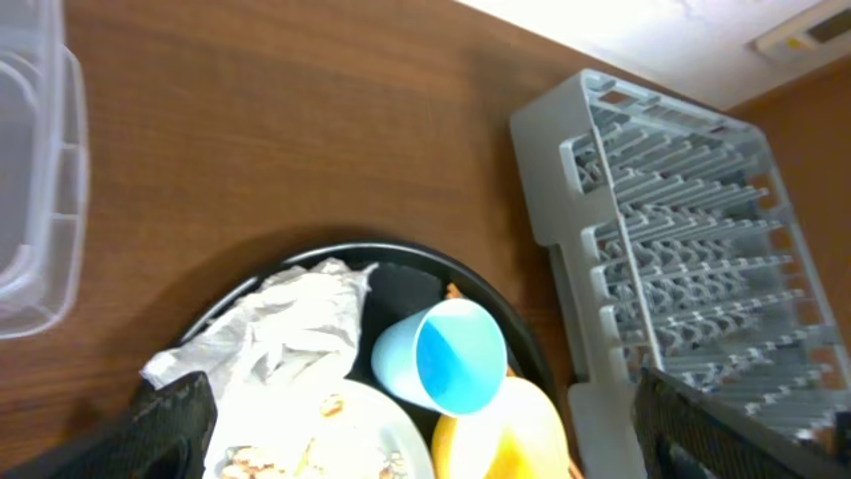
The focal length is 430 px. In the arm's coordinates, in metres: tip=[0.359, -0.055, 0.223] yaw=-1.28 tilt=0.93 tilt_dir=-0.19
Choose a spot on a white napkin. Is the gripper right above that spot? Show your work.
White napkin: pixel (273, 351)
Going straight down, the gripper lands at: (246, 389)
Error right in the image: about 0.012 m
Error up in the image: about 0.023 m
Image right, in the arm's axes = (cos(yaw), sin(yaw)) = (cos(-1.28), sin(-1.28)) = (0.287, -0.958)
Image up, in the arm's axes = (-sin(yaw), cos(yaw)) = (0.958, 0.287)
Move = error right * image right + error up * image up = 0.012 * (0.287, -0.958) + 0.023 * (0.958, 0.287) = (0.025, -0.005) m
Target = tip + move = (0.359, -0.055) + (0.025, -0.005) = (0.384, -0.060) m
Distance to move = sqrt(0.025^2 + (-0.005)^2) = 0.025 m
Lined up (within 0.02 m)? 0.025 >= 0.02, so no
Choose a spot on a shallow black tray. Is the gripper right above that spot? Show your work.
Shallow black tray: pixel (415, 273)
Going straight down, the gripper lands at: (246, 389)
Error right in the image: about 0.134 m
Error up in the image: about 0.098 m
Image right, in the arm's axes = (cos(yaw), sin(yaw)) = (cos(-1.28), sin(-1.28)) = (0.287, -0.958)
Image up, in the arm's axes = (-sin(yaw), cos(yaw)) = (0.958, 0.287)
Move = error right * image right + error up * image up = 0.134 * (0.287, -0.958) + 0.098 * (0.958, 0.287) = (0.132, -0.100) m
Target = tip + move = (0.359, -0.055) + (0.132, -0.100) = (0.491, -0.155) m
Distance to move = sqrt(0.132^2 + (-0.100)^2) = 0.166 m
Lined up (within 0.02 m)? 0.166 >= 0.02, so no
